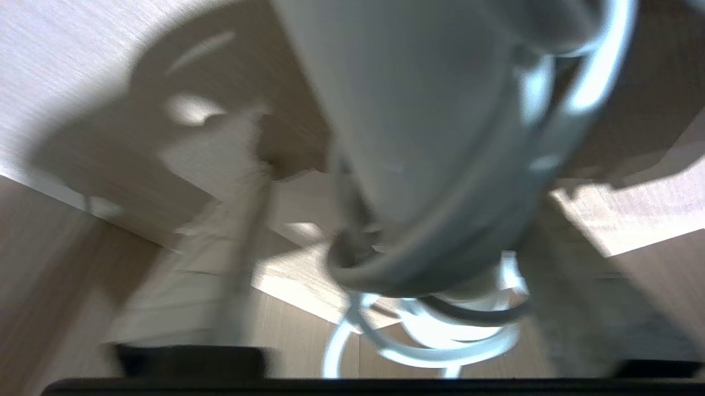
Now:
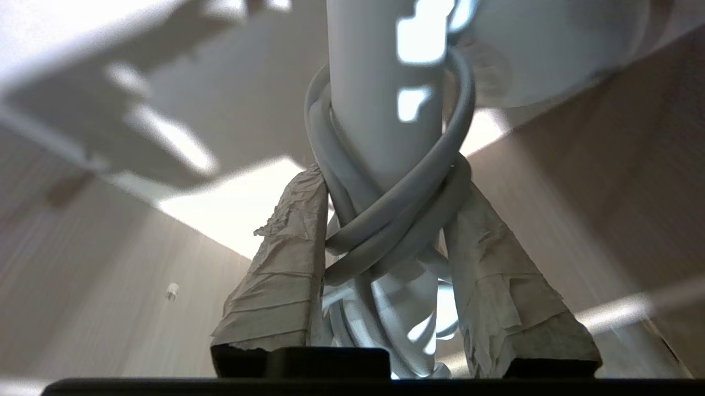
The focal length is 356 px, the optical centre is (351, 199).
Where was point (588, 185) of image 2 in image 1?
out of view
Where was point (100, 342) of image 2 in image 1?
out of view
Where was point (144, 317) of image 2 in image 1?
out of view
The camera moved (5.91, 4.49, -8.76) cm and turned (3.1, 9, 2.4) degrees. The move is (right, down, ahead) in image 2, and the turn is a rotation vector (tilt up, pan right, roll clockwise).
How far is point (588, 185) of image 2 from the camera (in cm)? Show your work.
In image 1: out of view, so can't triangulate
Estimated depth: about 16.7 cm
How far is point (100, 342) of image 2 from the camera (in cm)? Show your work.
In image 1: out of view, so can't triangulate
Estimated depth: about 18.0 cm
